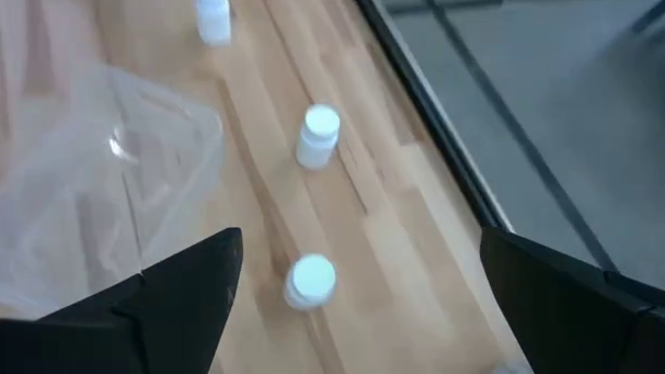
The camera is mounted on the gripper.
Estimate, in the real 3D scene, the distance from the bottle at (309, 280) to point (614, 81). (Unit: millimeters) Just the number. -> 2629
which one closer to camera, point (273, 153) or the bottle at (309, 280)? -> bottle at (309, 280)
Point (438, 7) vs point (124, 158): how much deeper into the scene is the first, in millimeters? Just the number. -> 1707
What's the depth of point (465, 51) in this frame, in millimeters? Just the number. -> 1975
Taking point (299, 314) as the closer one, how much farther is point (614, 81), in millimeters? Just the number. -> 1785
